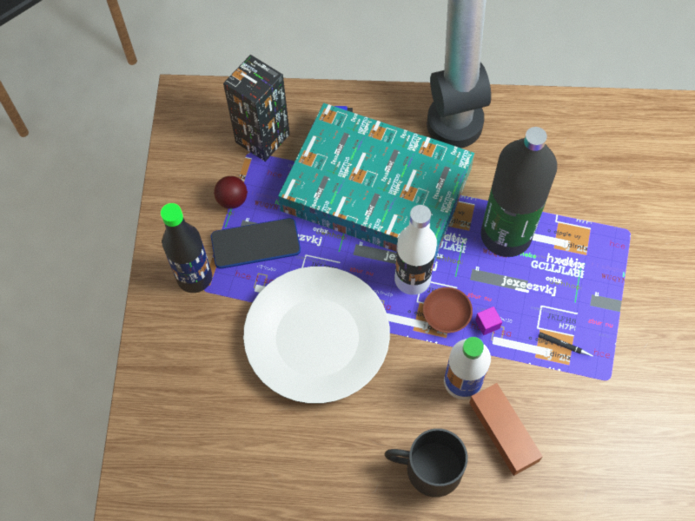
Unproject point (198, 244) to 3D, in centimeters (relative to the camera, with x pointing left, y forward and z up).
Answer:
(22.9, 153.8, 2.5)

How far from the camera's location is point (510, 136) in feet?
5.839

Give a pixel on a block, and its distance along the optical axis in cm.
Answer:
(506, 429), 151.9 cm

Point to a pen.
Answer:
[563,344]

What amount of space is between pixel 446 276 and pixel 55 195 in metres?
1.485

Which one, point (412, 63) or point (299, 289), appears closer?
point (299, 289)

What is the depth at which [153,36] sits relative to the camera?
9.819 ft

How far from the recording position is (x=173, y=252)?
1.524 metres

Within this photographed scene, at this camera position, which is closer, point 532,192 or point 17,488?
point 532,192

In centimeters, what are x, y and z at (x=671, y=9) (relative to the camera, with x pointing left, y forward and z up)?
(-97.8, 301.6, 75.7)

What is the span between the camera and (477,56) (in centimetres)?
159.4

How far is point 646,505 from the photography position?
1503 mm

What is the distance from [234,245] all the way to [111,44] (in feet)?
5.009

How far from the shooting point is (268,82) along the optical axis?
1613 millimetres

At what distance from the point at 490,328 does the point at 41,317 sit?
1.444m

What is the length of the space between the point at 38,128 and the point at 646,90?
1769 millimetres

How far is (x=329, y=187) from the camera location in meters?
1.675

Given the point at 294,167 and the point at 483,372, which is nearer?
the point at 483,372

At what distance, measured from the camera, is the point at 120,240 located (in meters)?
2.704
